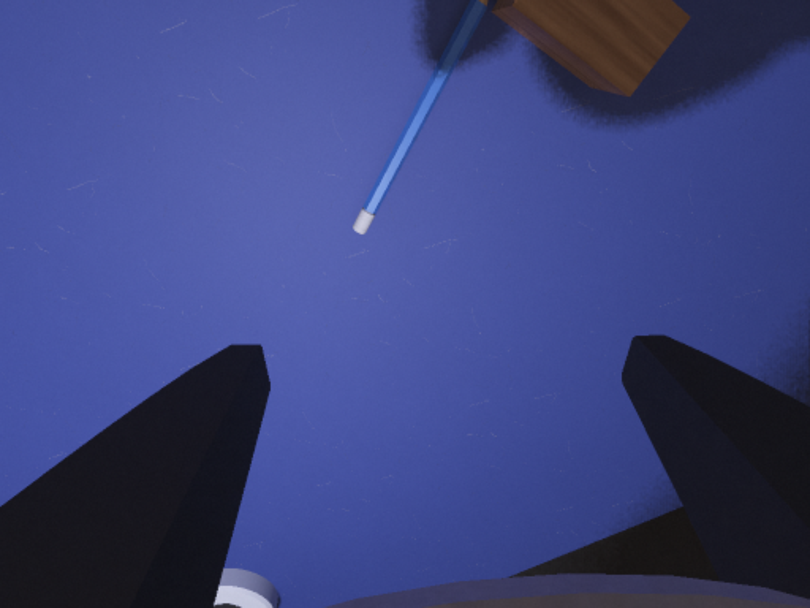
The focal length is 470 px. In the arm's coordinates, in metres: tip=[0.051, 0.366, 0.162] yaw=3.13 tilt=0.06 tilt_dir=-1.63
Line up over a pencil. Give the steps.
Pencil: at (421, 111)
Going straight down, the gripper lands at: (414, 163)
Error right in the image ≈ 0.004 m
Error up in the image ≈ 0.029 m
Image right, in the arm's axes = (cos(yaw), sin(yaw)) = (cos(3.13), sin(3.13)) = (-1.000, 0.012)
Image up, in the arm's axes = (-sin(yaw), cos(yaw)) = (-0.012, -1.000)
Move = error right × image right + error up × image up = 0.004 × (-1.000, 0.012) + 0.029 × (-0.012, -1.000) = (-0.004, -0.029) m
Target = tip + move = (0.051, 0.366) + (-0.004, -0.029) = (0.047, 0.337) m
Distance to move = √((-0.004)² + (-0.029)²) = 0.029 m
Already lined up (within 0.02 m)? 0.029 ≥ 0.02, so no
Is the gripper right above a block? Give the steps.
Block: at (598, 35)
Going straight down, the gripper lands at: (414, 163)
Error right in the image ≈ 0.078 m
Error up in the image ≈ 0.064 m
Image right, in the arm's axes = (cos(yaw), sin(yaw)) = (cos(3.13), sin(3.13)) = (-1.000, 0.012)
Image up, in the arm's axes = (-sin(yaw), cos(yaw)) = (-0.012, -1.000)
Move = error right × image right + error up × image up = 0.078 × (-1.000, 0.012) + 0.064 × (-0.012, -1.000) = (-0.079, -0.063) m
Target = tip + move = (0.051, 0.366) + (-0.079, -0.063) = (-0.028, 0.303) m
Distance to move = √((-0.079)² + (-0.063)²) = 0.101 m
Lined up (within 0.02 m)? 0.101 ≥ 0.02, so no
